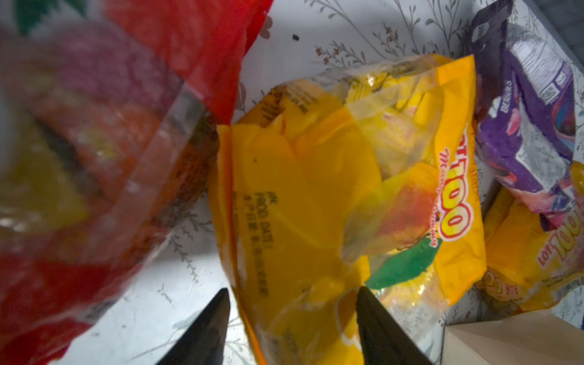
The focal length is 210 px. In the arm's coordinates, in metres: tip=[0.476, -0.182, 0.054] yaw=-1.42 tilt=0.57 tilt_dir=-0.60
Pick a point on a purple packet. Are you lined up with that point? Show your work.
Purple packet: pixel (526, 131)
Going straight down, the gripper lands at: (290, 301)
Gap right in the picture ≈ 0.174 m
Gap up in the picture ≈ 0.081 m
Picture right, in the arm's axes = (cos(yaw), sin(yaw)) = (cos(-1.42), sin(-1.42)) = (0.150, -0.989)
Picture up, in the arm's axes = (-sin(yaw), cos(yaw)) = (0.989, 0.150)
Move = gap right × picture right + gap up × picture up = 0.174 × (0.150, -0.989) + 0.081 × (0.989, 0.150) = (0.106, -0.160) m
Target = tip + move = (0.476, -0.182) + (0.106, -0.160) = (0.582, -0.342) m
Distance to move = √(0.106² + (-0.160)²) = 0.192 m
Lined up (within 0.02 m)? 0.192 ≥ 0.02, so no
